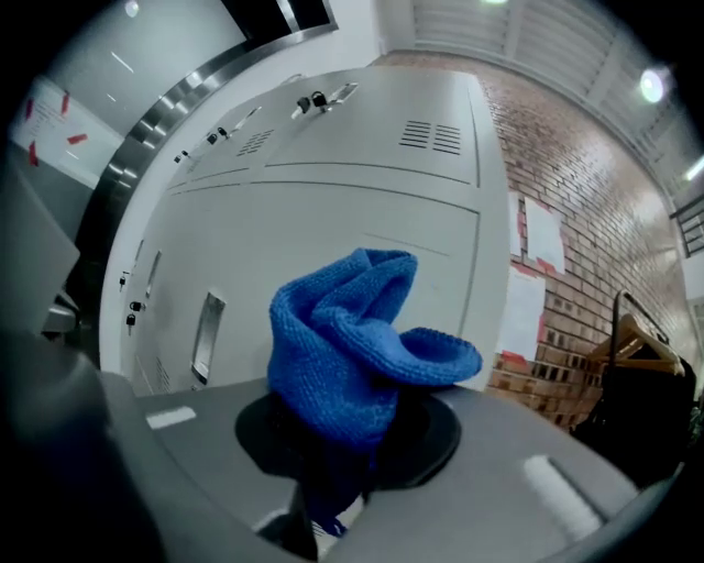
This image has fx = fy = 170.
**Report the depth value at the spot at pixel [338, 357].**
about 2.4 in

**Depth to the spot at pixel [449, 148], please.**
about 5.4 in

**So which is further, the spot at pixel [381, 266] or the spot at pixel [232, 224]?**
the spot at pixel [232, 224]

